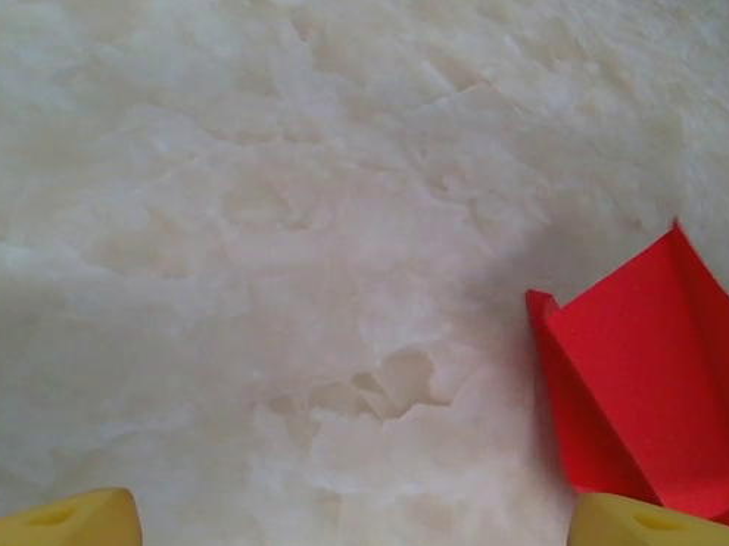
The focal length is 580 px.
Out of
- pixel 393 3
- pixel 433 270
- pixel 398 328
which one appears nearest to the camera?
pixel 398 328

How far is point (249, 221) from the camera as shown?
231 mm

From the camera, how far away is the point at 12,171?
19.4 centimetres

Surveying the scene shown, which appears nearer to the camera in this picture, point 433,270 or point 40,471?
point 40,471

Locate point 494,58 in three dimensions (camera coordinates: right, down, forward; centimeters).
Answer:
(8.0, -13.3, 36.8)

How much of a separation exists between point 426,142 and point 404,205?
46mm

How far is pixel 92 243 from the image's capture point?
0.197 meters

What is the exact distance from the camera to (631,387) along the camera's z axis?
231mm

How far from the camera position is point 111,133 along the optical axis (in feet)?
0.716

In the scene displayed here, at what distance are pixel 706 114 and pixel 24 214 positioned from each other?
0.509 meters

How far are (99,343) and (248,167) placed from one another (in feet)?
0.316

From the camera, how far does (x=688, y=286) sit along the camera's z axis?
238 mm

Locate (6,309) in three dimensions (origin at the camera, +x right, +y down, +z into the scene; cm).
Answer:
(-11.1, 1.1, 17.5)

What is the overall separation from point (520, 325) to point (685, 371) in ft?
0.241

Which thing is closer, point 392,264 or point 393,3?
point 392,264

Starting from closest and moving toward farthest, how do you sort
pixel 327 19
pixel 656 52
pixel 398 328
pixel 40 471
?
pixel 40 471
pixel 398 328
pixel 327 19
pixel 656 52

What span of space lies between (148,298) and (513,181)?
0.689 ft

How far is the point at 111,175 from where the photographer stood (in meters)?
0.211

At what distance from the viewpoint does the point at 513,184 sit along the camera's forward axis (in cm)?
32.4

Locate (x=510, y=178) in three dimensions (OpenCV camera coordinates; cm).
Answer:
(8.0, -5.2, 32.5)

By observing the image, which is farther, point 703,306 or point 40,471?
point 703,306

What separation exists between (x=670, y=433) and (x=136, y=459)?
0.199m

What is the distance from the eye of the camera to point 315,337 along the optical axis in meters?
0.223
